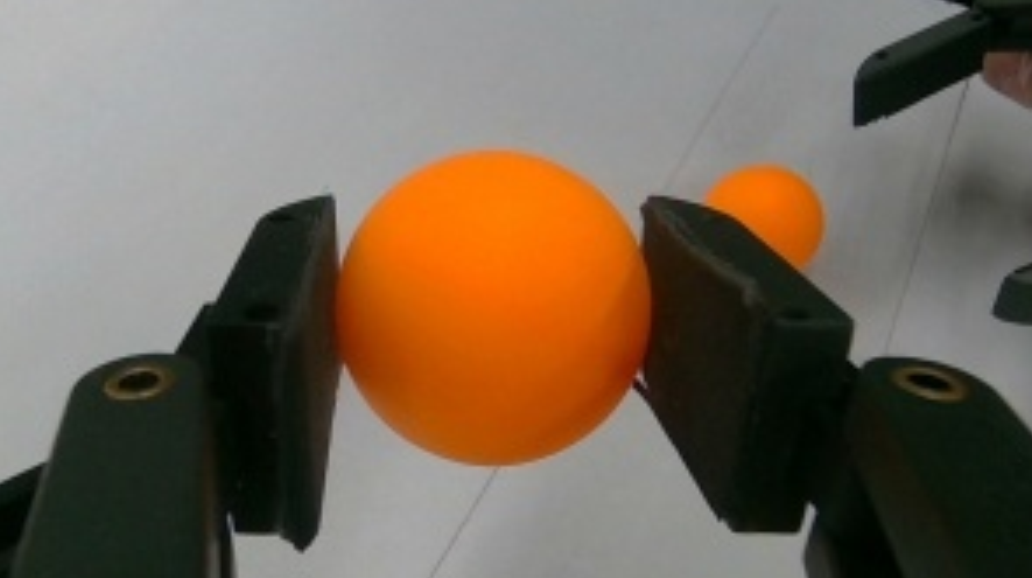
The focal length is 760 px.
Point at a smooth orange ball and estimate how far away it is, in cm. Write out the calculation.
Pixel: (764, 194)
Endpoints: (733, 176), (819, 236)
Span in the image = sqrt((819 - 733)**2 + (236 - 176)**2) = 105 px
Physical span ~ 3.4 cm
Depth = focal length * physical span / span in the image = 760 * 3.4 / 105 = 24.6 cm
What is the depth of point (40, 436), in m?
0.211
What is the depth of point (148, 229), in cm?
25.7
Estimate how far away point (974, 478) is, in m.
0.061
